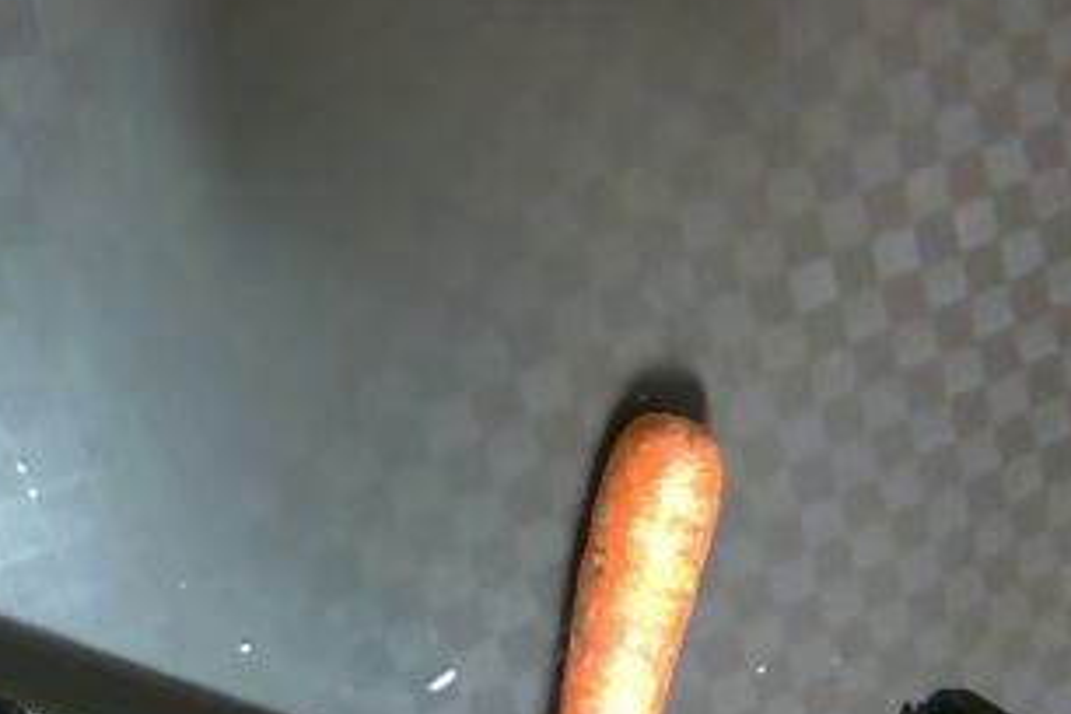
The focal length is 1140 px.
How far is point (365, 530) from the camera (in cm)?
27.1
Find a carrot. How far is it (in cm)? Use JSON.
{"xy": [656, 505], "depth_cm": 26.5}
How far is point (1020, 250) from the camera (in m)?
0.30
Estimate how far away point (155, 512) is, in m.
0.26
